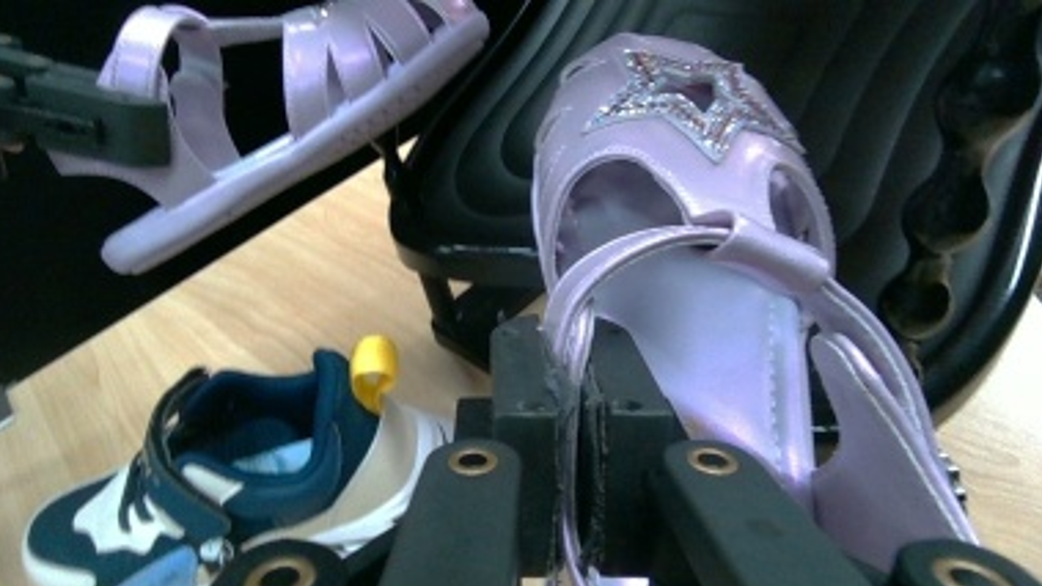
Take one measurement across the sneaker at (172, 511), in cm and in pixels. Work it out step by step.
True size ~ 19.3 cm
Edges: (33, 582), (391, 400)
Size in the image = sqrt((391 - 33)**2 + (582 - 400)**2) = 402 px
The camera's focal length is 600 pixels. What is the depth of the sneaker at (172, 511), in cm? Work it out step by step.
Depth = focal length * true size / size in the image = 600 * 19.3 / 402 = 28.8 cm
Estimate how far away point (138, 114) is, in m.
0.196
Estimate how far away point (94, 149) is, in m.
0.200
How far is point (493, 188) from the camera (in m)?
0.309
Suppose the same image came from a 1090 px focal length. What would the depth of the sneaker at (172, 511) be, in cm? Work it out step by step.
Depth = focal length * true size / size in the image = 1090 * 19.3 / 402 = 52.3 cm
